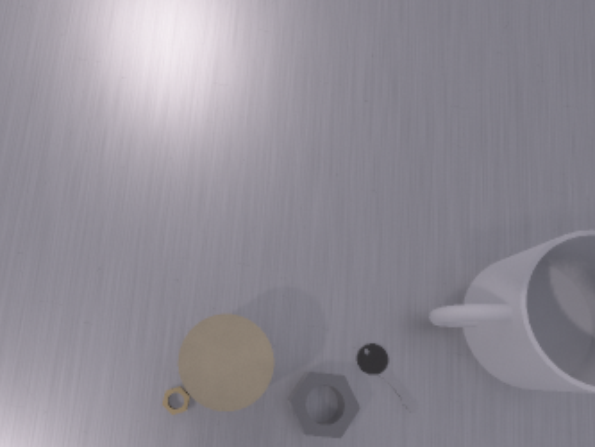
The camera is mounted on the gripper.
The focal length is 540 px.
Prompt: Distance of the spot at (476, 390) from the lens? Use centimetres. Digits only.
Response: 36.9

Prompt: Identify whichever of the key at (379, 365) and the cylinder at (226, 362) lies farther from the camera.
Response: key

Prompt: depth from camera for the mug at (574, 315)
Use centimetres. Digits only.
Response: 38.8

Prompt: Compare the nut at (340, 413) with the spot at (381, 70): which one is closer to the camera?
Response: nut at (340, 413)

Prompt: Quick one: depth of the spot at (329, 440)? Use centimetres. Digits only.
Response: 34.7

